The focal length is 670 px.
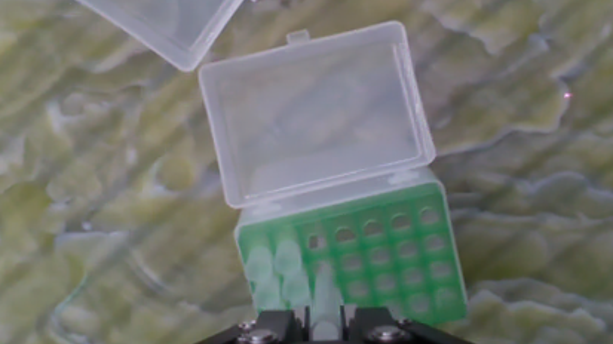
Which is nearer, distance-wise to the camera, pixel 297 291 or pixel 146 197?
pixel 297 291

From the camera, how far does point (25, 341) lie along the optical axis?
0.562m

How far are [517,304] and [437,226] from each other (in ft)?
0.698

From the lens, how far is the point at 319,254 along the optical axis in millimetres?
393

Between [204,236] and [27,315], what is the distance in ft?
0.510

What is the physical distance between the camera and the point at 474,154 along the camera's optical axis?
0.519 m

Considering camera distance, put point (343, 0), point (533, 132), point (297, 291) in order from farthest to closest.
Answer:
point (533, 132), point (343, 0), point (297, 291)

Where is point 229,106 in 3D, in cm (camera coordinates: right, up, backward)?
(-5.8, 5.0, -50.3)

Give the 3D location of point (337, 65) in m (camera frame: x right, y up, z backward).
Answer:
(0.023, 0.079, -0.495)

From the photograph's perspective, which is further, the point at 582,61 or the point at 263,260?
the point at 582,61

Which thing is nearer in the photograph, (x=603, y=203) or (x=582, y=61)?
(x=582, y=61)

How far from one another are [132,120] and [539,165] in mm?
316

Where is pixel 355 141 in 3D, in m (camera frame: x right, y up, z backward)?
(0.038, 0.023, -0.513)

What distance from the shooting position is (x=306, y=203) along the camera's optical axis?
1.311 ft

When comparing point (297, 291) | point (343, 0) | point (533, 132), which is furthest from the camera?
point (533, 132)

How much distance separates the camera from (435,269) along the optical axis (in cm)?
39.8

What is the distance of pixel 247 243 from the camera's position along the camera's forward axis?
0.395m

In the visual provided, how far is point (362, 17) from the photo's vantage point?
1.589ft

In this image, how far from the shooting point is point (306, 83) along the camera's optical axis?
498 millimetres

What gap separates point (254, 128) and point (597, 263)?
0.303 metres

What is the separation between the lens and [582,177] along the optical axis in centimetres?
52.7

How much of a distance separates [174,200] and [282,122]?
10.5 centimetres

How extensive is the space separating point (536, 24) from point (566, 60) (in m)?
0.037
